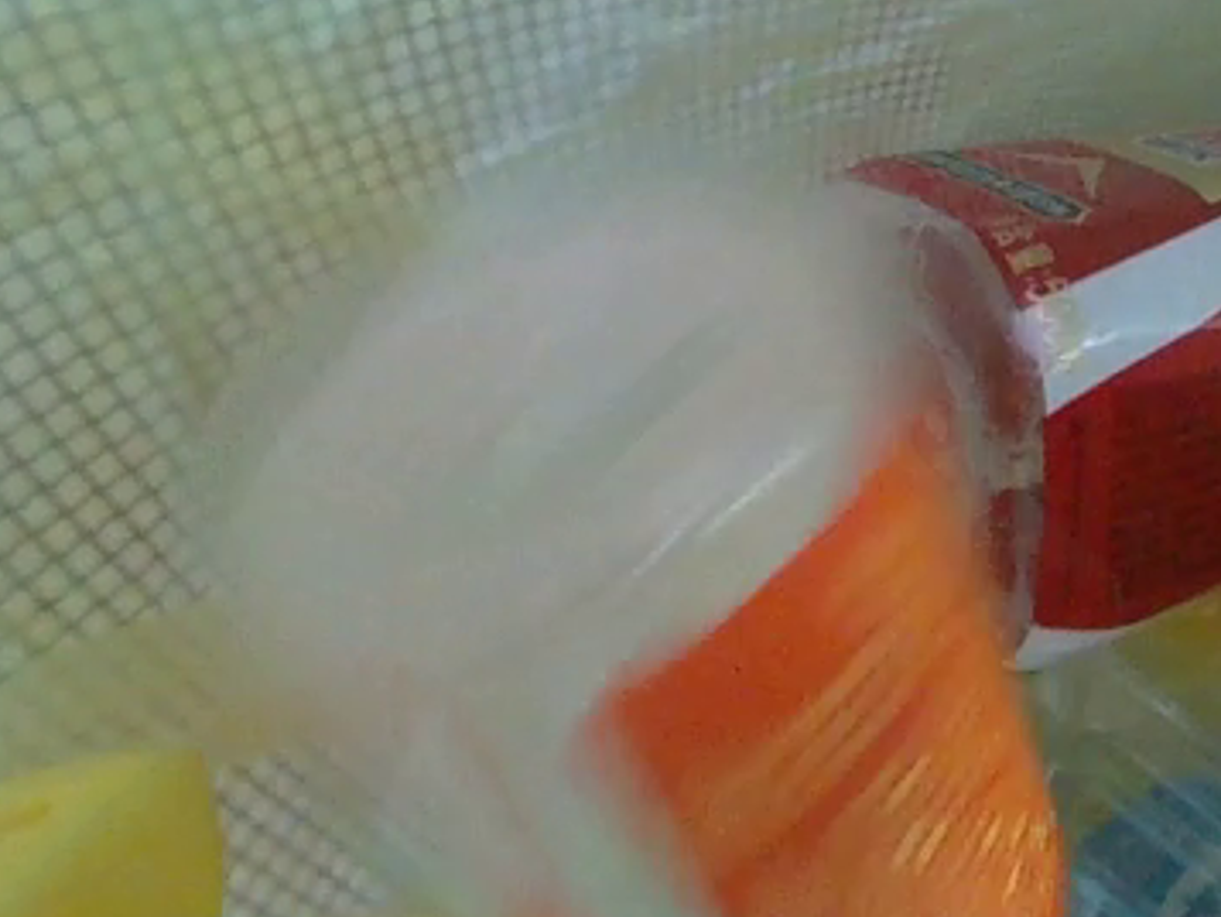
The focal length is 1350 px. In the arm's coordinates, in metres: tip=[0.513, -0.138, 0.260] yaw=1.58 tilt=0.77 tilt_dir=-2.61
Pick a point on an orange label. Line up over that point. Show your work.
Orange label: pixel (805, 857)
Going straight down, the gripper lands at: (958, 740)
Error right in the picture ≈ -0.013 m
Error up in the picture ≈ -0.011 m
Picture right, in the arm's axes = (cos(yaw), sin(yaw)) = (cos(1.58), sin(1.58)) = (-0.009, 1.000)
Picture up, in the arm's axes = (-sin(yaw), cos(yaw)) = (-1.000, -0.009)
Move = error right * picture right + error up * picture up = -0.013 * (-0.009, 1.000) + (-0.011) * (-1.000, -0.009) = (0.011, -0.013) m
Goal = tip + move = (0.513, -0.138) + (0.011, -0.013) = (0.524, -0.151) m
Distance to move = sqrt(0.011^2 + (-0.013)^2) = 0.017 m
Lined up before moving (within 0.02 m)? 0.017 < 0.02, so yes
